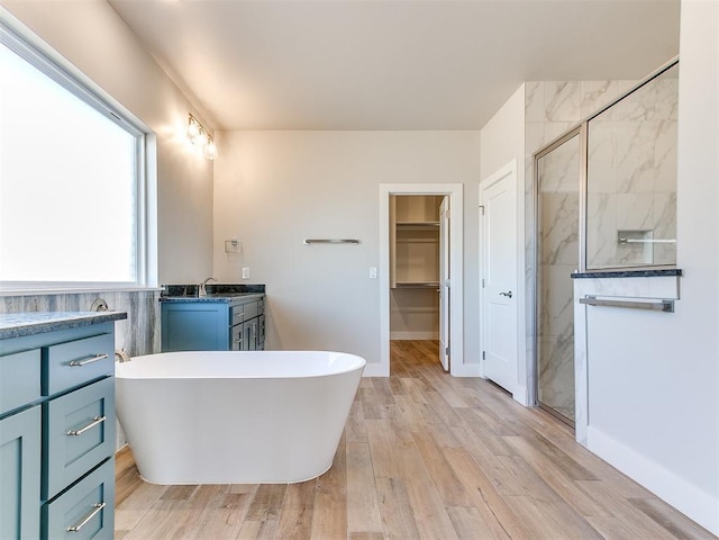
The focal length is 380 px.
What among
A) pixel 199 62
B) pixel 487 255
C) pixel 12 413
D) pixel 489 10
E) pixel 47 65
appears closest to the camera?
pixel 12 413

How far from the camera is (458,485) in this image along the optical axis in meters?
1.78

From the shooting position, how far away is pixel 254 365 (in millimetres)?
2385

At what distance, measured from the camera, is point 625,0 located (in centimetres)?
209

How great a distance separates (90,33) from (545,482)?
317cm

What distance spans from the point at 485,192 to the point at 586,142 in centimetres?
136

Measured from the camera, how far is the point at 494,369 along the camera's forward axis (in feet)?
11.6

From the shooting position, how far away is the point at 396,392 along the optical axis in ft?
10.9

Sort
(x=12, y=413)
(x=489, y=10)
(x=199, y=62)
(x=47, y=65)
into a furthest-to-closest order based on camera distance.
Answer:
1. (x=199, y=62)
2. (x=489, y=10)
3. (x=47, y=65)
4. (x=12, y=413)

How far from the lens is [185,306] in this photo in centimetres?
265

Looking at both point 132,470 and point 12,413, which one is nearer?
point 12,413

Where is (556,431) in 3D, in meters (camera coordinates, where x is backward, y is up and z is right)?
(-2.44, -1.05, 1.28)

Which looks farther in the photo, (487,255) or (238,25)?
(487,255)

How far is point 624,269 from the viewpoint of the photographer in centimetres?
204

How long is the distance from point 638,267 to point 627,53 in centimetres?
167

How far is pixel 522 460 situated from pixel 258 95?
3179 millimetres

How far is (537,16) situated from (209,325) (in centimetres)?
284

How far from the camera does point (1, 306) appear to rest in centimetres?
141

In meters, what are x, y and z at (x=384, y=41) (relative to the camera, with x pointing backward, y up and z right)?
(-2.40, 1.46, 0.16)

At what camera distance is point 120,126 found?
2.31 metres

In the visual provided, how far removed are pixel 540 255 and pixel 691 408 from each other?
5.34 ft

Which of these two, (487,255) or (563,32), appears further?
(487,255)

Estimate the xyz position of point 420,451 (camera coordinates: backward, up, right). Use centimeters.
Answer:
(-214, -103, 35)
